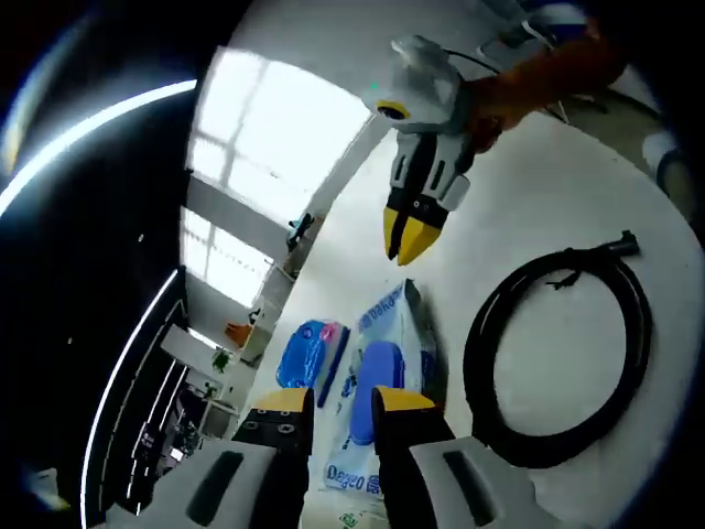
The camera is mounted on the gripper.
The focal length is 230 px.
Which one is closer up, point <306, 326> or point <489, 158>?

point <489, 158>

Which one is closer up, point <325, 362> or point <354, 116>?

point <325, 362>

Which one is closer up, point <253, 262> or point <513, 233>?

point <513, 233>

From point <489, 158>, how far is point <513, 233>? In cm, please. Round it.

17 cm

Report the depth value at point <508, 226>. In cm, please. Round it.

19 cm

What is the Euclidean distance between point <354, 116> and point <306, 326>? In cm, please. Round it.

232 cm

